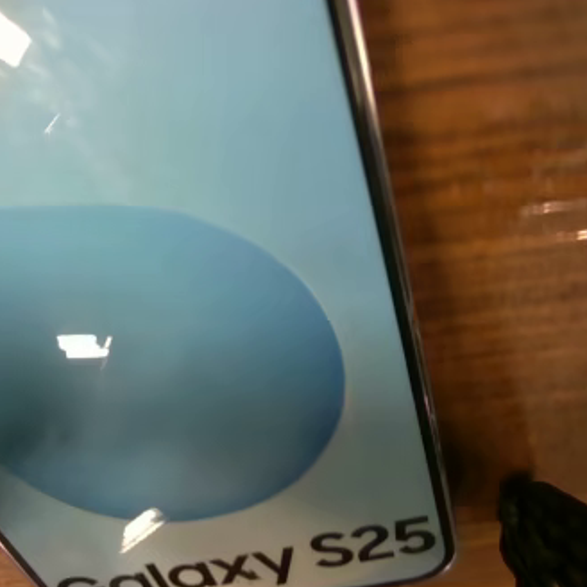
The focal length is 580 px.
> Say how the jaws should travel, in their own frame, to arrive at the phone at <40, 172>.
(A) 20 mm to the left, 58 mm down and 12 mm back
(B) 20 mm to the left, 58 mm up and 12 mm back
B
